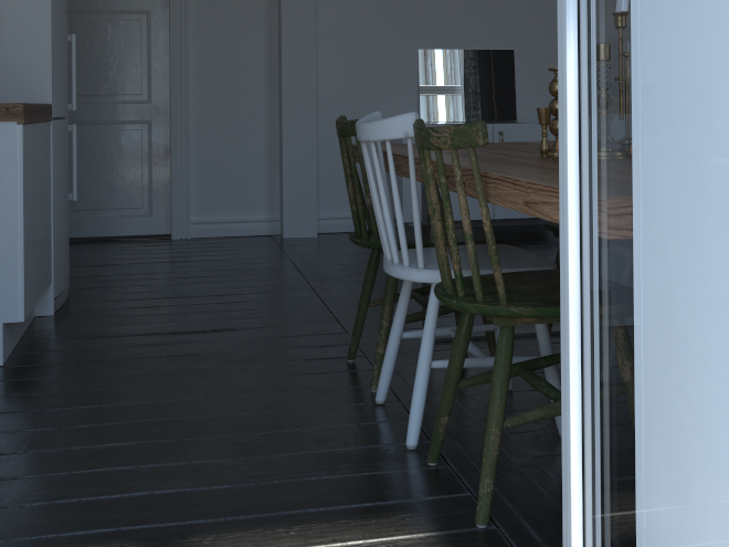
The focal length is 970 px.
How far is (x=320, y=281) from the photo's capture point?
4.82 m

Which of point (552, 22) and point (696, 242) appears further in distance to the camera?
point (696, 242)

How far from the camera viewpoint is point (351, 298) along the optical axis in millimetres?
4381

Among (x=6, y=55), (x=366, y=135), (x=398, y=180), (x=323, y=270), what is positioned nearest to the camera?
(x=366, y=135)

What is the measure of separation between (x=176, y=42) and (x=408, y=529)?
4.75 metres

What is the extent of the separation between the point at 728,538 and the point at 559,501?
1273 centimetres

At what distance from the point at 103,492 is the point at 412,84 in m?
4.71

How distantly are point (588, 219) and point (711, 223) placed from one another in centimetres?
837

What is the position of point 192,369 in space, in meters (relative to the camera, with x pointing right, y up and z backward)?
(-0.56, -0.31, -3.31)

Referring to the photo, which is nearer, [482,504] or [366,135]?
[482,504]

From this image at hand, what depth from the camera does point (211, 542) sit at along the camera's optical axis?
2055 mm

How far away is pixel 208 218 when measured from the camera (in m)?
6.46

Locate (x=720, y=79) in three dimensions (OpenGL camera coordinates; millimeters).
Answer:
(5392, 2900, -14316)

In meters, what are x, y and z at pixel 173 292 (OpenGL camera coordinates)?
(-0.88, -0.08, -4.62)

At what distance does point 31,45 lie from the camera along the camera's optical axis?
396 cm

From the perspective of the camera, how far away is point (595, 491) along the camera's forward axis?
1241cm

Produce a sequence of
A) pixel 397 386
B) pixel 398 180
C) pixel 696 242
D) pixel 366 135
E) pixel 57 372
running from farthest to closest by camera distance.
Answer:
pixel 696 242
pixel 398 180
pixel 57 372
pixel 397 386
pixel 366 135

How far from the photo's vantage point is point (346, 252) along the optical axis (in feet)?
18.9

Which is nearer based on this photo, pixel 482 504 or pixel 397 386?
pixel 482 504

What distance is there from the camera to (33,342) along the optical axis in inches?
146

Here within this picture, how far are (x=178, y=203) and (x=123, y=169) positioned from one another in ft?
1.39

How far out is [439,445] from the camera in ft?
7.91

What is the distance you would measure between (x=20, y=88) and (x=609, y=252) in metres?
10.00
